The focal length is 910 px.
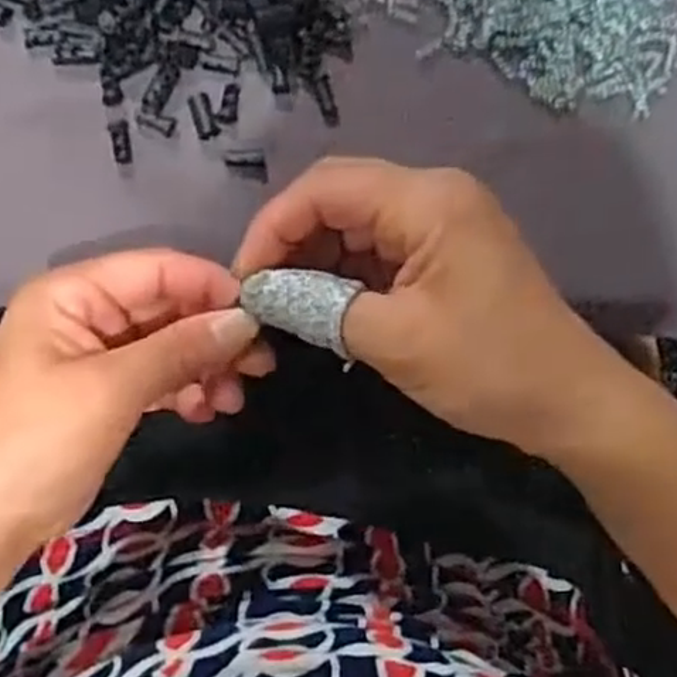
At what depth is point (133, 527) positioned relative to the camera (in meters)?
0.424

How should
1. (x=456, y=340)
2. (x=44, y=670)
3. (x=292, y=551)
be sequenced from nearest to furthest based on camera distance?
1. (x=456, y=340)
2. (x=44, y=670)
3. (x=292, y=551)

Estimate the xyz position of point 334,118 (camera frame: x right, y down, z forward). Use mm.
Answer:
(-2, -93, 382)

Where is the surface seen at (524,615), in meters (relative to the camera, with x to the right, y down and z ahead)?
(0.086, 0.128, 0.424)

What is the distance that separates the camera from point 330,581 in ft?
1.272

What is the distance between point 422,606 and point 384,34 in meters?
0.246

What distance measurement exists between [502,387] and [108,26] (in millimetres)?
217

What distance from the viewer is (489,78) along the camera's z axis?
0.390 metres

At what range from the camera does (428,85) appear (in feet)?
1.272

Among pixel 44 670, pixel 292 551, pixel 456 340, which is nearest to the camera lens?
pixel 456 340

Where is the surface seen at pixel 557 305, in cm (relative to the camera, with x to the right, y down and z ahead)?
(7.0, -1.1, 29.3)

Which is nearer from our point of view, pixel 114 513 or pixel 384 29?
pixel 384 29

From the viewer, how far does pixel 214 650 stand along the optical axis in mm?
325

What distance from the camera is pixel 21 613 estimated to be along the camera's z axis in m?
0.404

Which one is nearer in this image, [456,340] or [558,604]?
[456,340]

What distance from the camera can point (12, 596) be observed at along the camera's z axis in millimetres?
411

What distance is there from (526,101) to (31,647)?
31.4 cm

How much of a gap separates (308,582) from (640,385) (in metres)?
0.165

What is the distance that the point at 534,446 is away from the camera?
29.9cm

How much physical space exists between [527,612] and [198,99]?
0.274 metres

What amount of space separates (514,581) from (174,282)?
0.229 m

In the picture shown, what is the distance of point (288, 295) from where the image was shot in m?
0.302
